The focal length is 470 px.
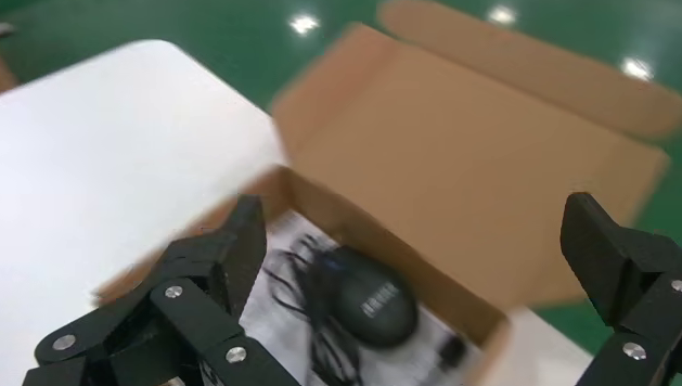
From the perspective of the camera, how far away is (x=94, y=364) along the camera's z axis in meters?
0.092

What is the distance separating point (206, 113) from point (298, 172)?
213 millimetres

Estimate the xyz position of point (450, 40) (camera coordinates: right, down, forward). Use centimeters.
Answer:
(10.3, -14.3, 43.3)

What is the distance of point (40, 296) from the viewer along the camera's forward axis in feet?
1.400

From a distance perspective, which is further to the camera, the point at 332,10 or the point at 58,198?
the point at 332,10

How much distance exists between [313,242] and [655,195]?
48.35 inches

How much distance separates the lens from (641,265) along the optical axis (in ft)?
0.335

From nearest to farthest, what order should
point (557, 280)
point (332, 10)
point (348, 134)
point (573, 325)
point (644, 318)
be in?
1. point (644, 318)
2. point (557, 280)
3. point (348, 134)
4. point (573, 325)
5. point (332, 10)

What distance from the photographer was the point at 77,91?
637 mm

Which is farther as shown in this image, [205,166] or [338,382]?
[205,166]

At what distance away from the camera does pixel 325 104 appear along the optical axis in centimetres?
43.9

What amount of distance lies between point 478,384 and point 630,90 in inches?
9.75

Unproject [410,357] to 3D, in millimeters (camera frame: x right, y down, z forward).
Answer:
(50, 118, 338)

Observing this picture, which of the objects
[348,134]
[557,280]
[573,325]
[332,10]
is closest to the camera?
[557,280]

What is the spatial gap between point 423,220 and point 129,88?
1.499 feet

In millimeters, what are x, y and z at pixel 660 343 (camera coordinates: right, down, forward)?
(56, 26, 78)

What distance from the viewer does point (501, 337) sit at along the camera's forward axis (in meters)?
0.291

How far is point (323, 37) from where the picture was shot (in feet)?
6.571

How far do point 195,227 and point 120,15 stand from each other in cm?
236.8

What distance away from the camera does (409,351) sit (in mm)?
340

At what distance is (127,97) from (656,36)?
74.40 inches

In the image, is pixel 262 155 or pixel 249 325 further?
pixel 262 155

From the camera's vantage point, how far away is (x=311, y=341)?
0.339 metres
